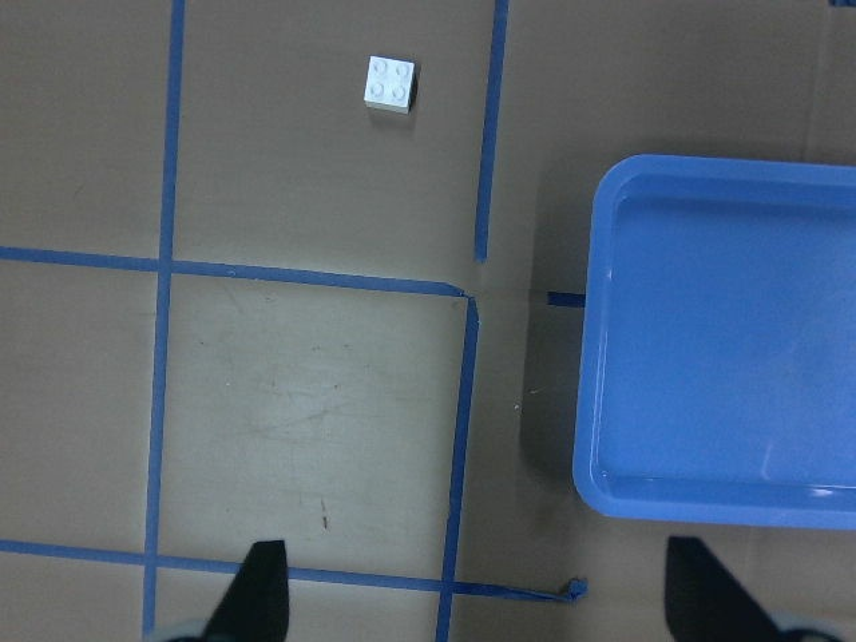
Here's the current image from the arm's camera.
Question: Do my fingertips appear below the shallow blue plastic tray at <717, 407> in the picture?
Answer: yes

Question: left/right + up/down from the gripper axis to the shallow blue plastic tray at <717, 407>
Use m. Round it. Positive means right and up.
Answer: [0.18, -0.03]

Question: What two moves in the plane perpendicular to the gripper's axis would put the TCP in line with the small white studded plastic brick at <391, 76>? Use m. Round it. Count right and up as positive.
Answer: [-0.04, 0.19]

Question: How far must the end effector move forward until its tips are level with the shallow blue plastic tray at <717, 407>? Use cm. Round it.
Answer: 27

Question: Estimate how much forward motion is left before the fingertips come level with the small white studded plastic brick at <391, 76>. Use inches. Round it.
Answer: 11

